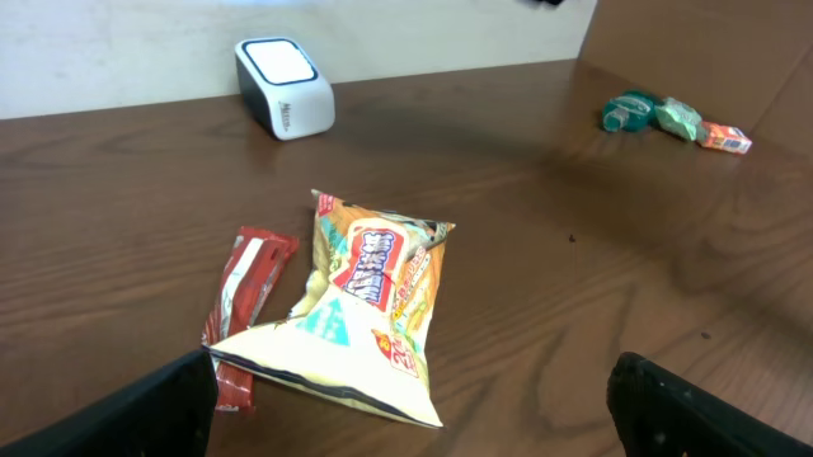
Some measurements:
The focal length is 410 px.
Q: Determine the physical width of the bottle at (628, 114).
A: Probably around 8.4 cm.
